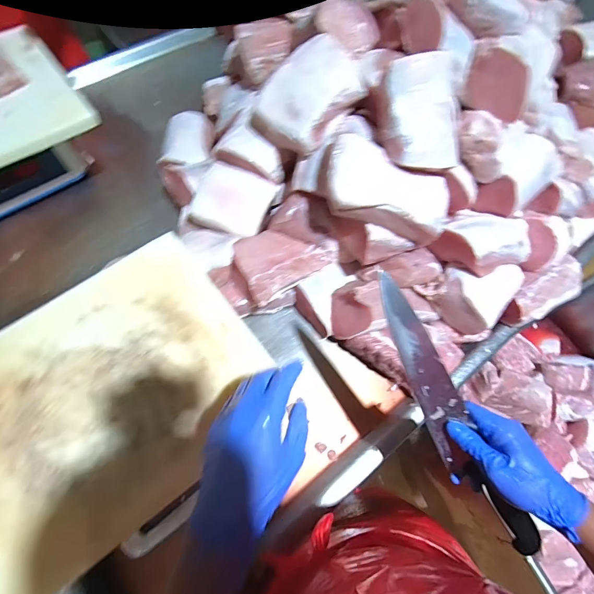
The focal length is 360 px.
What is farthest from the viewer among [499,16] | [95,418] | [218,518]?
[499,16]

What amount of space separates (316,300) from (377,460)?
0.274 metres

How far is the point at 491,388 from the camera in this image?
3.094 feet

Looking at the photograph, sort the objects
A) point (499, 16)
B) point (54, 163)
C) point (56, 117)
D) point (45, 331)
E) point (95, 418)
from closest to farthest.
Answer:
1. point (95, 418)
2. point (45, 331)
3. point (499, 16)
4. point (56, 117)
5. point (54, 163)

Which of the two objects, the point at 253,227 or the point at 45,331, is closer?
the point at 45,331

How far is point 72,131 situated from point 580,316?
1415 mm

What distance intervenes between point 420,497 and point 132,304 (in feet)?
3.831

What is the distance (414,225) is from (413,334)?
209 mm

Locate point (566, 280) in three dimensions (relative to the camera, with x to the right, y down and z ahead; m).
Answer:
(0.476, -0.029, 0.629)

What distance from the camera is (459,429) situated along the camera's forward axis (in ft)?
1.296

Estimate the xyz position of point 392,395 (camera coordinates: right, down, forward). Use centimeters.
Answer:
(16.3, 16.9, 60.7)

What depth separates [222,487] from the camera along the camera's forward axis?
29.1 centimetres

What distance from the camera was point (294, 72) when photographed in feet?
1.870

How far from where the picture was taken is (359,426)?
594mm

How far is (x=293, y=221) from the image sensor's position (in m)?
0.613

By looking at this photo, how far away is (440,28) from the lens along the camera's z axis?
20.43 inches

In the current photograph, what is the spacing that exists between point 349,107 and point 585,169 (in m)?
0.475

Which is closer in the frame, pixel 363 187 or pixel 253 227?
pixel 363 187

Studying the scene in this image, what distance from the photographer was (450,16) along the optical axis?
522 mm

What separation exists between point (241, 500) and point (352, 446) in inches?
13.01

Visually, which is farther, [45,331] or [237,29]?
[237,29]

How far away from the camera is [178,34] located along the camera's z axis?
1.049 meters

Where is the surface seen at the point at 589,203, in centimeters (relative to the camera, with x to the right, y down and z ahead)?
(58.4, -18.7, 70.9)
